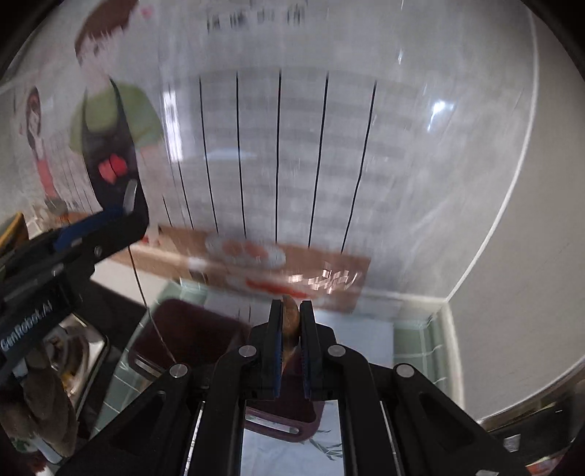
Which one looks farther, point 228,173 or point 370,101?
point 228,173

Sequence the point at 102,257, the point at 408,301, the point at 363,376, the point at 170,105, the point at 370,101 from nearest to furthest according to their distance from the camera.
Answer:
1. the point at 363,376
2. the point at 102,257
3. the point at 370,101
4. the point at 170,105
5. the point at 408,301

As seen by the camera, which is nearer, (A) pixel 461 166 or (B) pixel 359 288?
(A) pixel 461 166

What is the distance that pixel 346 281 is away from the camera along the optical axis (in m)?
0.294

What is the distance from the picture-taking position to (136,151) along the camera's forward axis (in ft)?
0.737

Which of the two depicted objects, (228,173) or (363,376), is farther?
(228,173)

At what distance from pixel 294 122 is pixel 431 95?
0.430 feet

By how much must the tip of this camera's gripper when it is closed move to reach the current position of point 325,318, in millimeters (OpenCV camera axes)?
(49, 67, 193)

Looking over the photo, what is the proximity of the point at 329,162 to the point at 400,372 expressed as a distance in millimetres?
186

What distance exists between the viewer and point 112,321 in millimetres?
284

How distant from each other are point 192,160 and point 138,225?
0.141 meters

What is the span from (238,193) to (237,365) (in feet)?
0.675

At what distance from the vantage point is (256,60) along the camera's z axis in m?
0.146

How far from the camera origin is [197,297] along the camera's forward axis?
0.342 m

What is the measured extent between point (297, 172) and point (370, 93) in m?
0.106

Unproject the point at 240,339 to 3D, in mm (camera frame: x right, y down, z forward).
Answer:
(-51, 91, 210)

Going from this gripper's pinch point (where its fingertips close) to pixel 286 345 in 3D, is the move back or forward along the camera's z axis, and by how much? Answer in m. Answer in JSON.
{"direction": "back", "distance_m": 0.023}

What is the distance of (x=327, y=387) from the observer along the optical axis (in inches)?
2.70

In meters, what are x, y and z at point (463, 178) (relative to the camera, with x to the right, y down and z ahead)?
(0.177, -0.072, 0.173)

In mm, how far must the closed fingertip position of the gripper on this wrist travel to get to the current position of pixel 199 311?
137

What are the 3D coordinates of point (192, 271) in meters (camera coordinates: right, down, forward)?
(-0.161, 0.037, 0.339)

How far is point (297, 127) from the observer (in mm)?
185

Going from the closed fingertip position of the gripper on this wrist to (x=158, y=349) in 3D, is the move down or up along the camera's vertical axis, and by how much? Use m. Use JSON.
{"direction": "down", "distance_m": 0.063}

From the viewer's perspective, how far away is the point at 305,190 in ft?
0.743

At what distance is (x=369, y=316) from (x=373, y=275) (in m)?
0.077

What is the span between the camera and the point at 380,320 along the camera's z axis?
316 millimetres

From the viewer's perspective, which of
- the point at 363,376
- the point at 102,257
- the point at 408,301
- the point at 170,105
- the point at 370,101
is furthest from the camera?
the point at 408,301
